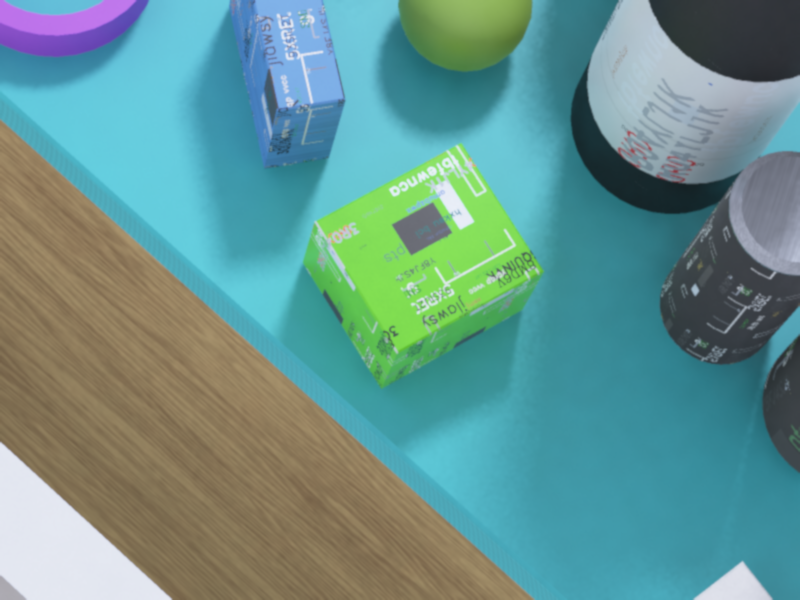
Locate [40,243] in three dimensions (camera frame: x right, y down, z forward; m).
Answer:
(-0.285, -0.045, 2.088)

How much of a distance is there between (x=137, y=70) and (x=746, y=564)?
0.35 meters

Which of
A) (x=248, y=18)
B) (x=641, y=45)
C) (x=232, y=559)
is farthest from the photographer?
(x=232, y=559)

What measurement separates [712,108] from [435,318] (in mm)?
145

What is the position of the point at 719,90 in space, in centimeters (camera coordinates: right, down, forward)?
(12.8, -8.4, 105.9)

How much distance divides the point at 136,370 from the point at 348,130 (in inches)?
35.79

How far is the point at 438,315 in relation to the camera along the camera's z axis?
3.628ft

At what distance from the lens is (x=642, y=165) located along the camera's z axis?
1150 millimetres

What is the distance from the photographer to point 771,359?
117.8cm

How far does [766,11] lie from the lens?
0.99 metres

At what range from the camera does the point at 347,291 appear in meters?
1.12

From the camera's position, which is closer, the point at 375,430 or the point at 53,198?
the point at 375,430

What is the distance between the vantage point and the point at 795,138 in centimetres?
121.3

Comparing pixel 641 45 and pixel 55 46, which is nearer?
pixel 641 45

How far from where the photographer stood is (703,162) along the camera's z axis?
1131 millimetres

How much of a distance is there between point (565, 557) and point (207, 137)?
245 millimetres

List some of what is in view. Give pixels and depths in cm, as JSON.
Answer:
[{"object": "box", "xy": [421, 265], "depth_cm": 111.2}]

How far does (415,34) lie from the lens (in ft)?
3.83
